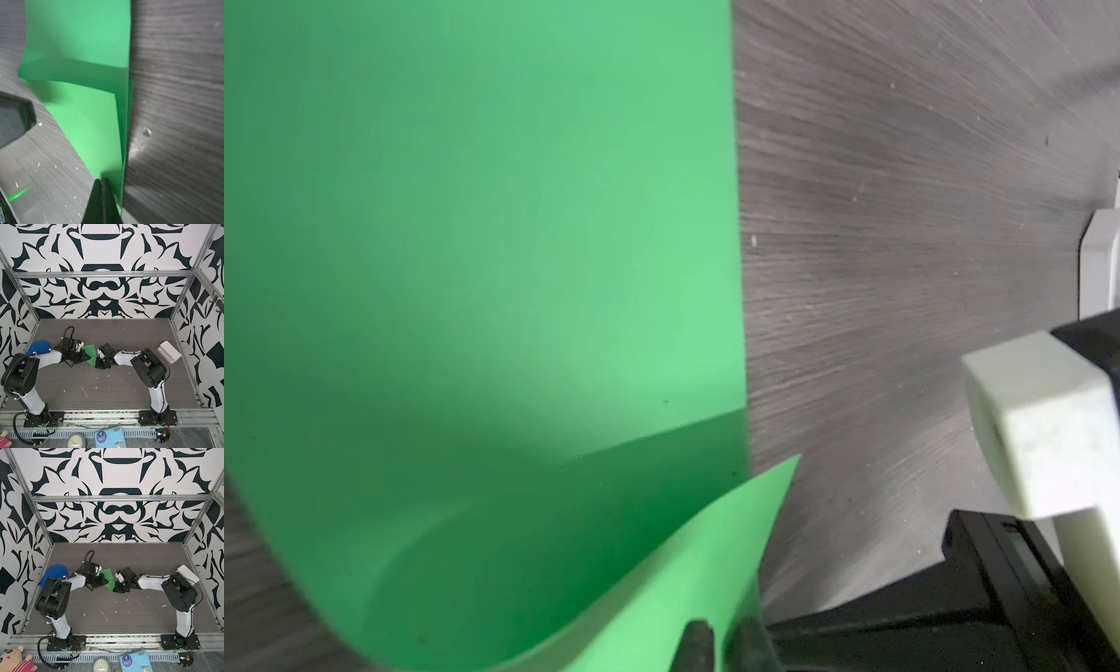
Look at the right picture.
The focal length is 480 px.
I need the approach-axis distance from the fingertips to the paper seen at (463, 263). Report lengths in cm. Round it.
2 centimeters.
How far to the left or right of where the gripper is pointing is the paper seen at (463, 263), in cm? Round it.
4 centimeters left.
